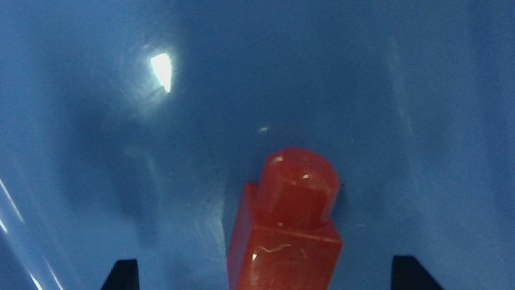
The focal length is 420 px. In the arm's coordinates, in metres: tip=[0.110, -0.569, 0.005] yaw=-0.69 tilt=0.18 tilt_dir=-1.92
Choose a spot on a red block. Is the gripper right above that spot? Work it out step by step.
Red block: at (286, 241)
Spot straight below the gripper: (262, 267)
Offset right in the picture ≈ 0.006 m
Offset up in the picture ≈ 0.023 m
Picture right, in the arm's axes = (cos(yaw), sin(yaw)) = (cos(-0.69), sin(-0.69)) = (0.771, -0.637)
Picture up, in the arm's axes = (-sin(yaw), cos(yaw)) = (0.637, 0.771)
Move = offset right * picture right + offset up * picture up = 0.006 * (0.771, -0.637) + 0.023 * (0.637, 0.771) = (0.019, 0.014) m
Target = tip + move = (0.110, -0.569) + (0.019, 0.014) = (0.129, -0.555) m
Length of the move = sqrt(0.019^2 + 0.014^2) = 0.024 m
Lined up (within 0.02 m)? 0.024 >= 0.02, so no
